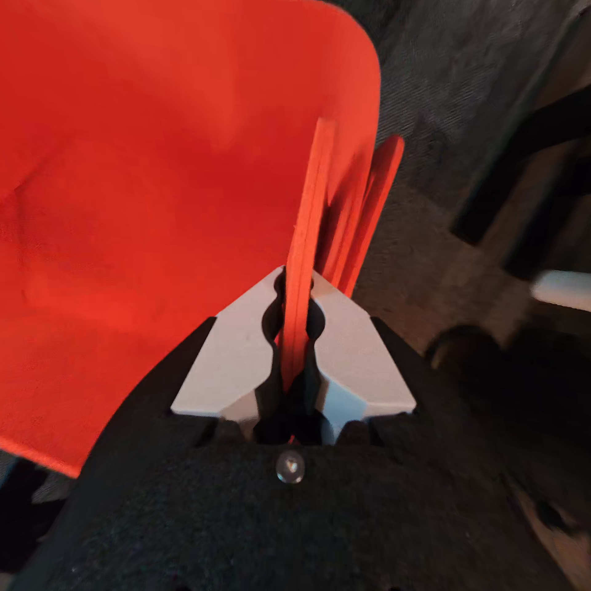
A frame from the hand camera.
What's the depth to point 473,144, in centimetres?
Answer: Approximately 60.9 cm.
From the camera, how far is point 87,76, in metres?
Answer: That's 0.186 m.
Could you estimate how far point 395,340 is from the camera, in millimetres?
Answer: It's roughly 85 mm from the lens.
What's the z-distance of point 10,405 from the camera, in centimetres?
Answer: That's 15.4 cm.
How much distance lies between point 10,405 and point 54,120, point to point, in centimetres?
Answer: About 24.7 cm apart.
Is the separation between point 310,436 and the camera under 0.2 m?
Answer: Yep
